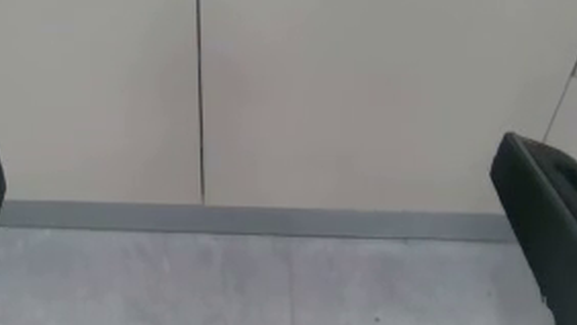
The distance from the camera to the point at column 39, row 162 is 859mm.
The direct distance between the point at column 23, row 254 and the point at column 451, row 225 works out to 657mm.
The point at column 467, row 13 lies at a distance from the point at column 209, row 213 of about 476mm.
